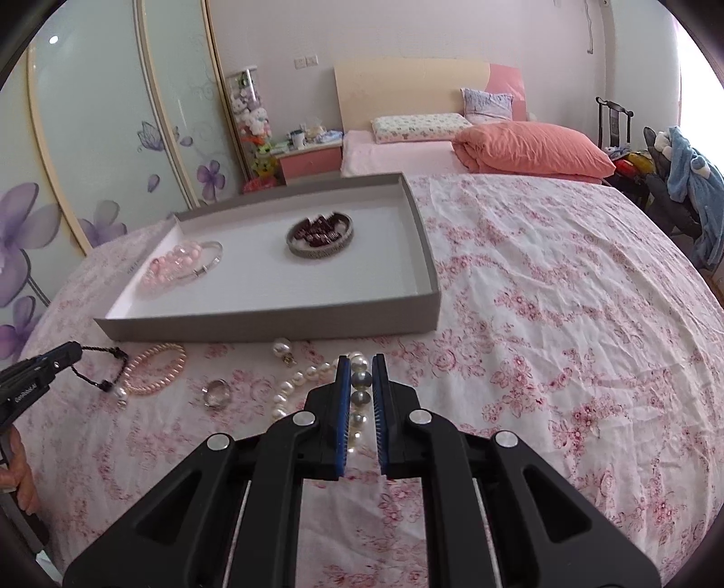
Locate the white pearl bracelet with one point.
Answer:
[361,380]

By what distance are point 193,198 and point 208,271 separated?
1.50 metres

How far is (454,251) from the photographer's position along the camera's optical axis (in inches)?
9.30

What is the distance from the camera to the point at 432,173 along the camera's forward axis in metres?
1.14

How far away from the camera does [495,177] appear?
353 millimetres

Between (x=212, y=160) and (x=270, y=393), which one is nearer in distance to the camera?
(x=270, y=393)

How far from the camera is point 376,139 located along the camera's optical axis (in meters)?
1.58

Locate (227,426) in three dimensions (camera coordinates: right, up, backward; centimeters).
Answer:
(-8.2, -8.2, -14.3)

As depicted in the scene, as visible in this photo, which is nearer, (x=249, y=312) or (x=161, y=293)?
(x=249, y=312)

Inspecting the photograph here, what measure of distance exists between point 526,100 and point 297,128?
1.96 metres

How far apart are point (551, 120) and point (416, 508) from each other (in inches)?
112.71

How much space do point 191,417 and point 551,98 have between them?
2906mm

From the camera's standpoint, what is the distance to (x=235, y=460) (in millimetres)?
63

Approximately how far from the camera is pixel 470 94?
5.030 feet

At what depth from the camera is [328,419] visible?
0.08 metres

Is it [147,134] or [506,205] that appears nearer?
[506,205]

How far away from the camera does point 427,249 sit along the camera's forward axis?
7.60 inches

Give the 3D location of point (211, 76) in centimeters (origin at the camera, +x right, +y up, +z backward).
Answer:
(-112.3, 163.0, -138.6)
